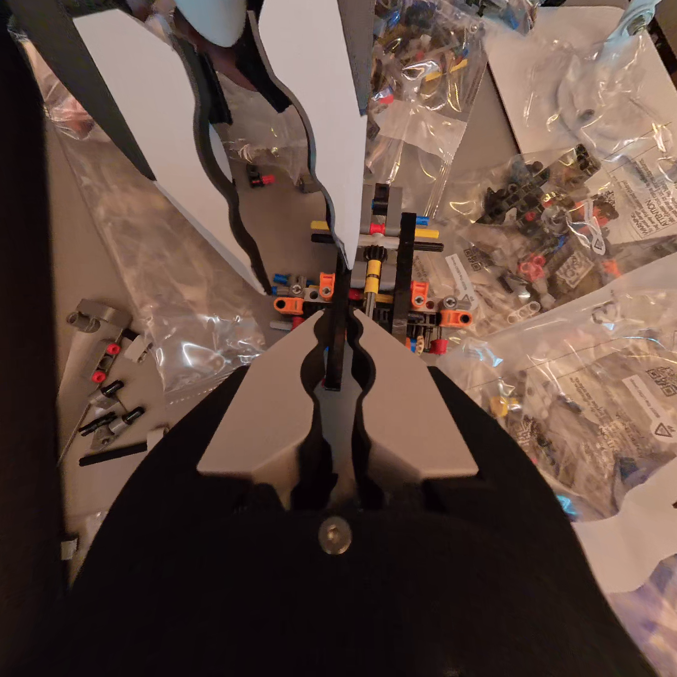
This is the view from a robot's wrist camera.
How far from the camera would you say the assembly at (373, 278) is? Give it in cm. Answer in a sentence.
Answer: Measured from the camera, the assembly at (373, 278) is 15.0 centimeters away.
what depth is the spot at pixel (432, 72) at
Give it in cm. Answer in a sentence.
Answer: The spot at pixel (432, 72) sits 20.8 centimeters from the camera.
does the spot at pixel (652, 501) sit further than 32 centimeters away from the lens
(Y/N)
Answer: N
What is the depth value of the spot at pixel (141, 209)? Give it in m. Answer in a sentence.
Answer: Looking through the camera, the spot at pixel (141, 209) is about 0.161 meters away.
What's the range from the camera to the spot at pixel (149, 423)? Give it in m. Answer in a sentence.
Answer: The distance between the lens and the spot at pixel (149, 423) is 0.155 meters.
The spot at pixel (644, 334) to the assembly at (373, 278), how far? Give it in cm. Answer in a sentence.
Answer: The estimated distance from the assembly at (373, 278) to the spot at pixel (644, 334) is 17.6 centimeters.
